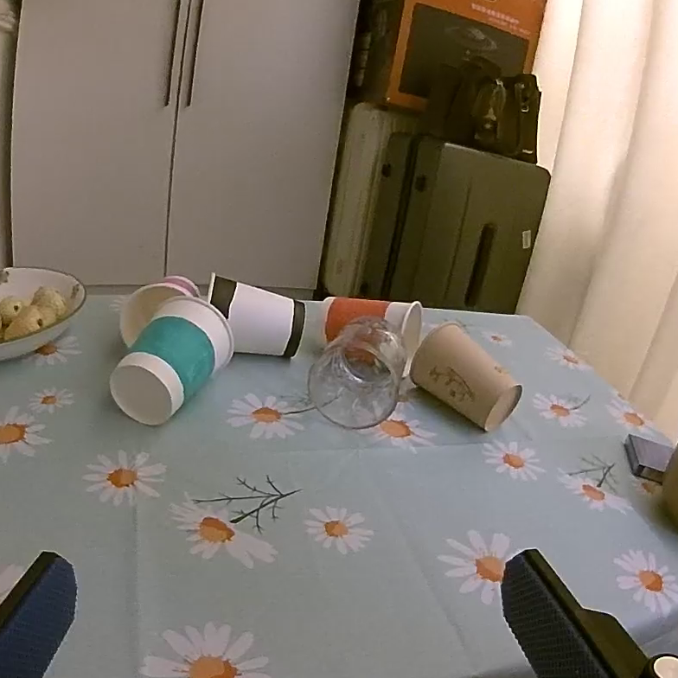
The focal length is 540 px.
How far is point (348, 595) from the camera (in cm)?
28.7
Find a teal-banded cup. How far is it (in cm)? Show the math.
Pixel: (182, 348)
Opposite edges: (141, 331), (198, 388)
Apparent span = √((198 - 141)² + (388 - 331)²) = 81 px
True span ≈ 6.2 cm
Depth = focal length · true span / apparent span = 540 · 6.2 / 81 = 41.3 cm
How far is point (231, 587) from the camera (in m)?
0.281
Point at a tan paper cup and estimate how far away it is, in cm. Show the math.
Pixel: (450, 367)
Opposite edges: (423, 340), (503, 420)
Apparent span = √((503 - 423)² + (420 - 340)²) = 113 px
True span ≈ 10.0 cm
Depth = focal length · true span / apparent span = 540 · 10.0 / 113 = 47.8 cm
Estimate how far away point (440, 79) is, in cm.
111.8
